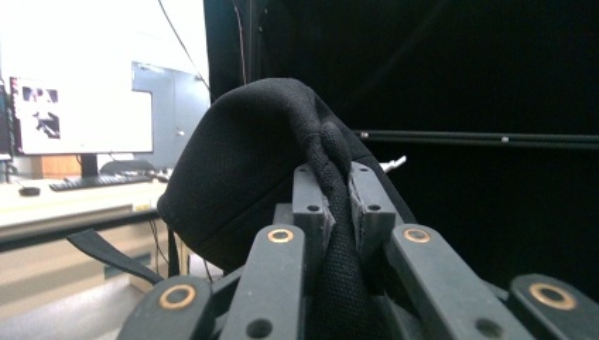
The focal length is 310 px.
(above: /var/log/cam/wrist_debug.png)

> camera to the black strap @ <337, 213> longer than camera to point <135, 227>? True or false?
False.
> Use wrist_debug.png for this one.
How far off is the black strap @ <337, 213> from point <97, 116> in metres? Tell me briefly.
My estimate is 1.86 meters.
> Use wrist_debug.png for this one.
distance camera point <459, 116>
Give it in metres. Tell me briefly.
Estimated at 1.11 meters.
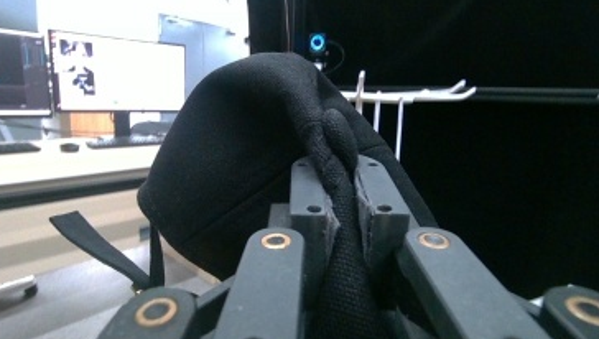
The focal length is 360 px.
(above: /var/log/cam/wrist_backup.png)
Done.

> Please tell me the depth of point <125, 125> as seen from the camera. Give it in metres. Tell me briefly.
Its depth is about 1.82 meters.
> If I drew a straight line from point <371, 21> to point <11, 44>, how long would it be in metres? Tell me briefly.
Straight line: 1.51 meters.
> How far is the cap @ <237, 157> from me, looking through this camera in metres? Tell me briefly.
0.15 meters or so.
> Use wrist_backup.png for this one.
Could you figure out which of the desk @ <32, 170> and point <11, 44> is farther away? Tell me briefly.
Point <11, 44> is the farther one.
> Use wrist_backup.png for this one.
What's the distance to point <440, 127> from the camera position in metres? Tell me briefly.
About 1.31 meters.
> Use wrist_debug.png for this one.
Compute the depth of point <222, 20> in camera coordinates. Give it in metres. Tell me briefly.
Approximately 1.39 meters.
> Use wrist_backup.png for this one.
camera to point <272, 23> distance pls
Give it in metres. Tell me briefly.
It's 1.50 meters away.
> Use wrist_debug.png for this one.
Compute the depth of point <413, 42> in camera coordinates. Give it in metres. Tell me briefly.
Roughly 1.16 meters from the viewpoint.
